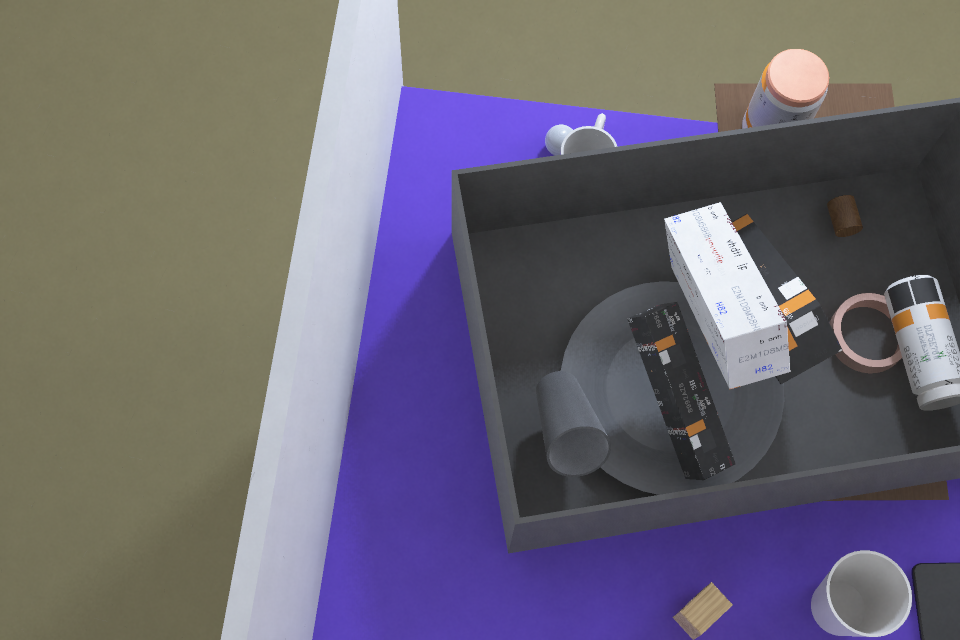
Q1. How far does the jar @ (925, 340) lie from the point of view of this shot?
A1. ~1.46 m

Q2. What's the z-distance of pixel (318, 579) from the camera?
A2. ~1.40 m

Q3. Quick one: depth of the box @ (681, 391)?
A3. ~1.42 m

